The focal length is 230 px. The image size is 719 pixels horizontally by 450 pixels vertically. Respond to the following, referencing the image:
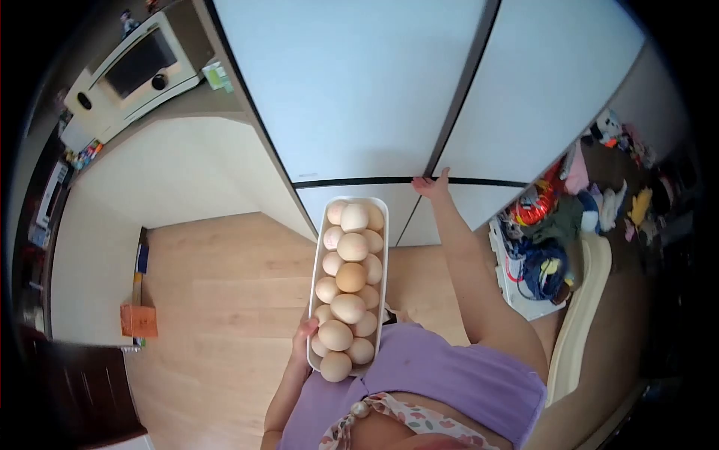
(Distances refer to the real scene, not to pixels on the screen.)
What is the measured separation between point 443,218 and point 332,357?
375 millimetres

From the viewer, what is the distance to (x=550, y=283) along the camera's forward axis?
0.910 meters

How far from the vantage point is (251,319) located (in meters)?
1.306

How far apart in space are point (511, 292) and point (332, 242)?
41.09 inches

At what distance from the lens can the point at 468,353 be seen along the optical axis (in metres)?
0.223

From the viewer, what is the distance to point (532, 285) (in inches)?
35.56

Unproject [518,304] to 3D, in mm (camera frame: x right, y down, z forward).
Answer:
(806, 319, 927)

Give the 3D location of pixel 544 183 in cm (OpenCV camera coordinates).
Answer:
(79.6, -24.8, 73.1)

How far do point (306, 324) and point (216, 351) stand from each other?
4.642ft

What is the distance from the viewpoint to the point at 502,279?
1.016 m

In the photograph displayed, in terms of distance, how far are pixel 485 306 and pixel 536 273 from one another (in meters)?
0.966

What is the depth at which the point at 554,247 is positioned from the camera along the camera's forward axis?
34.29 inches

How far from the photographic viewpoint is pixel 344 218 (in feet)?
1.096

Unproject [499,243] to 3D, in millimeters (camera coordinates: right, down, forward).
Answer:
(709, 8, 1013)

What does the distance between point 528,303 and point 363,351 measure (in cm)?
107.0

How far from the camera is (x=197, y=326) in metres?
1.237

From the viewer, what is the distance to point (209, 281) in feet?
4.421
